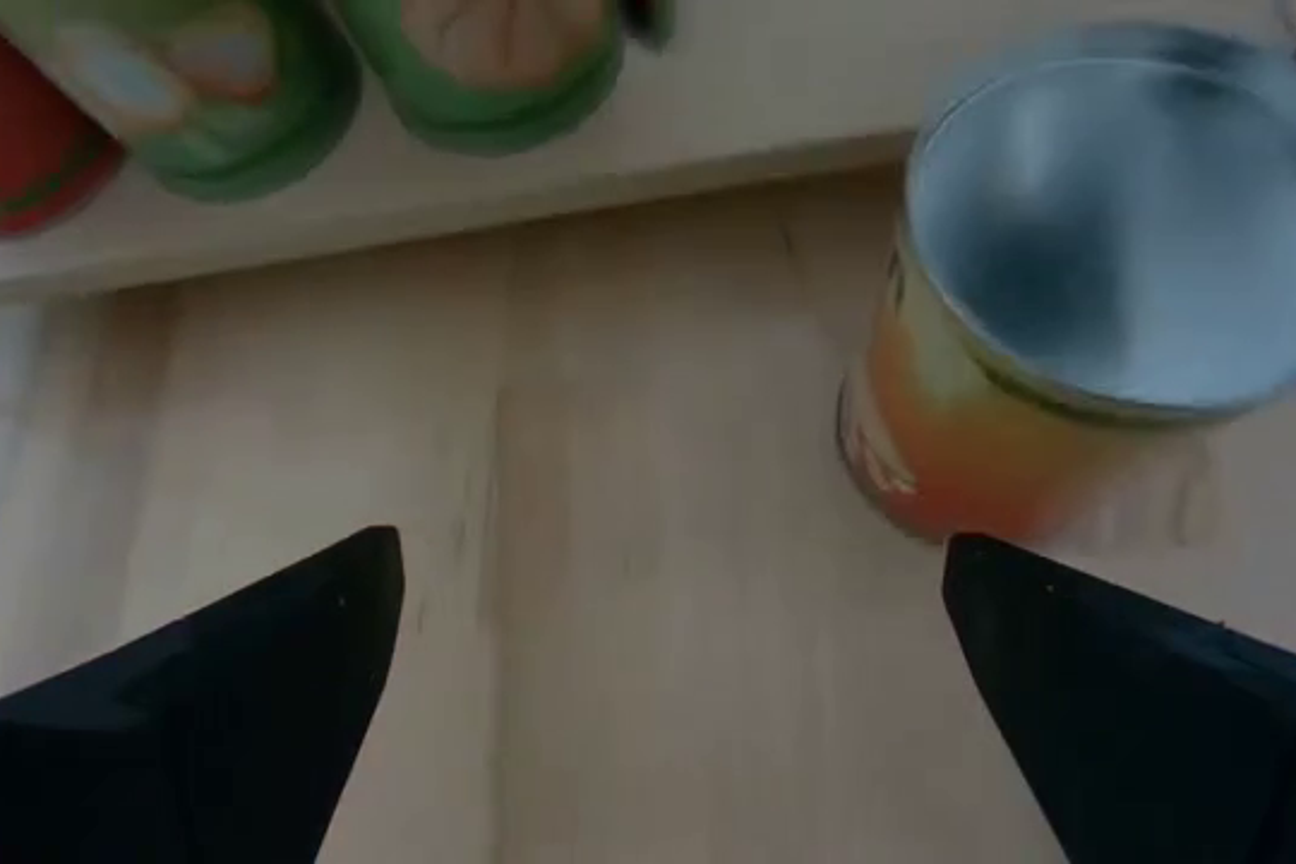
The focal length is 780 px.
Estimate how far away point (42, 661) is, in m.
0.220
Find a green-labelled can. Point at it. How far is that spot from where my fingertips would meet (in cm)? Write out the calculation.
Where the fingertips would meet: pixel (694, 576), depth: about 11.0 cm
Green-labelled can: pixel (498, 68), depth: about 18.1 cm
Ahead = object depth - fingertip depth = 18.1 - 11.0 = 7.1 cm
Right of the fingertips: about -3.9 cm
Down from the fingertips: about -10.6 cm
Straight-line distance = sqrt(ahead^2 + right^2 + down^2) = sqrt(7.1^2 + (-3.9)^2 + (-10.6)^2) = 13.3 cm
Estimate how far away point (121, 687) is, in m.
0.061
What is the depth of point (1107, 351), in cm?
10.9
